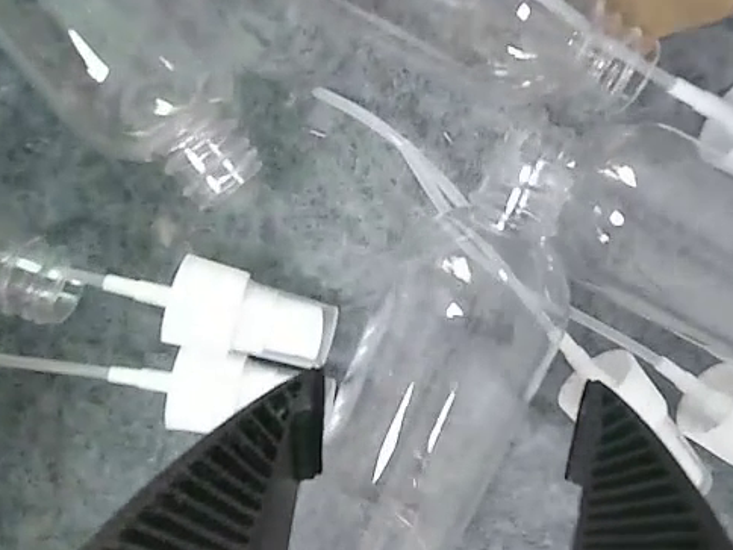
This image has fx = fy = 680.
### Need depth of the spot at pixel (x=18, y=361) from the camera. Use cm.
Its depth is about 19.7 cm.

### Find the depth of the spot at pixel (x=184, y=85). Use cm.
The camera is 18.3 cm from the spot at pixel (x=184, y=85).

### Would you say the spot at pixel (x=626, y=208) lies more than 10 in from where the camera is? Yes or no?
No

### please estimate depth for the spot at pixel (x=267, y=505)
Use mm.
Roughly 101 mm from the viewpoint.

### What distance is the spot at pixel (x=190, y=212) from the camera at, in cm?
Estimated at 18.8 cm.

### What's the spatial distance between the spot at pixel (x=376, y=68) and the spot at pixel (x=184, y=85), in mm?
51 mm or so.

